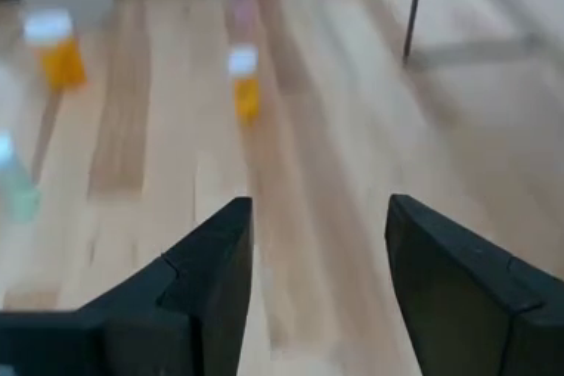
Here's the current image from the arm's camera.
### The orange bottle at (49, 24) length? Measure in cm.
Approx. 7.9 cm.

